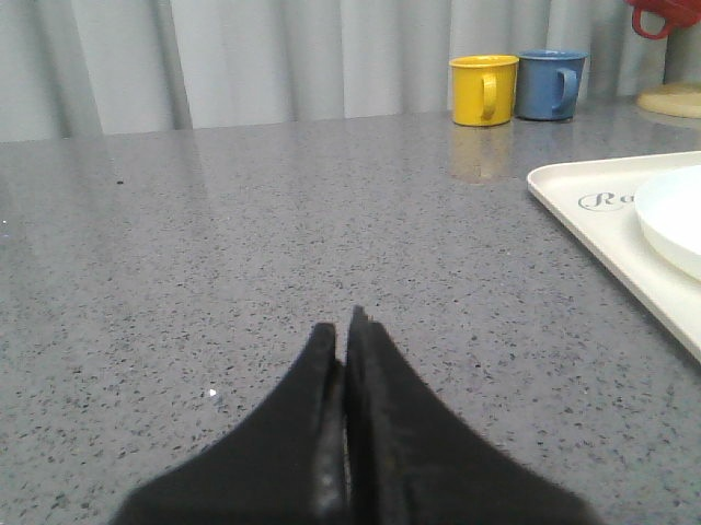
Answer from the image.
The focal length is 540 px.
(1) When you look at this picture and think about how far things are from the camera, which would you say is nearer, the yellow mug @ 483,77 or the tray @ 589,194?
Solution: tray
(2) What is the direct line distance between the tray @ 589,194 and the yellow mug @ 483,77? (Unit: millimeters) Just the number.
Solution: 232
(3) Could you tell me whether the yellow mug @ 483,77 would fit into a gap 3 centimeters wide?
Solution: No
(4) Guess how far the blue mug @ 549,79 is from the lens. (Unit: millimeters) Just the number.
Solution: 584
